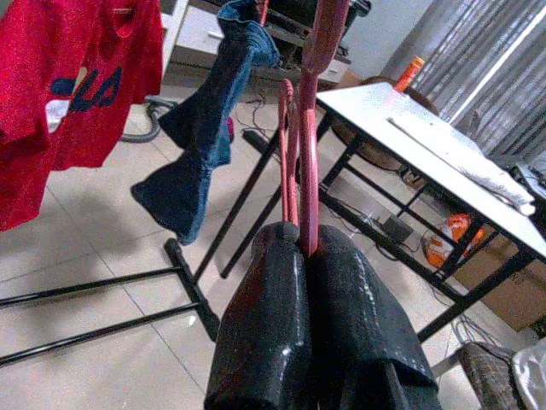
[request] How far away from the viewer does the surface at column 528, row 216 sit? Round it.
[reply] ~1.00 metres
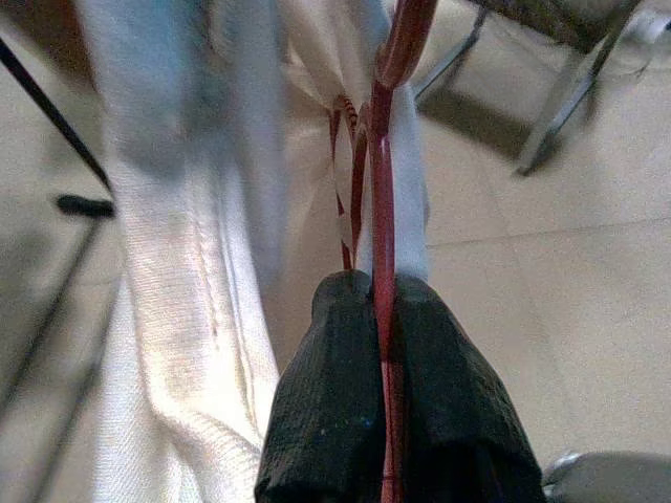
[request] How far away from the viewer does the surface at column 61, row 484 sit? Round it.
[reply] ~0.69 metres
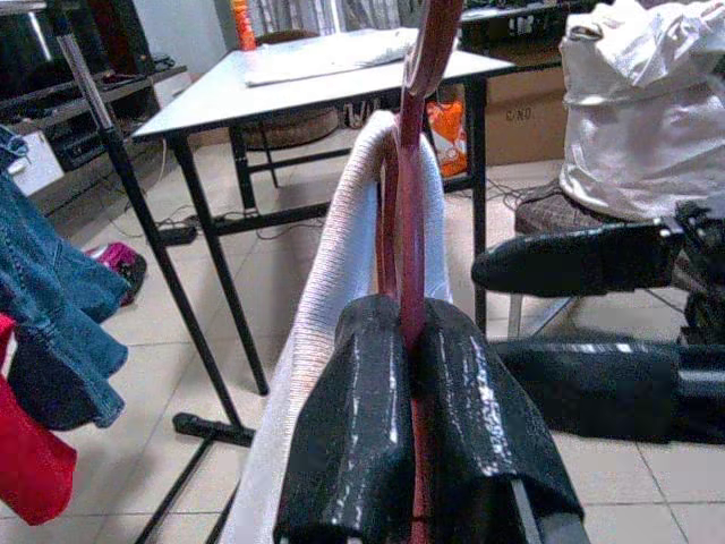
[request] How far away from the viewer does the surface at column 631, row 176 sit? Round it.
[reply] ~0.79 metres
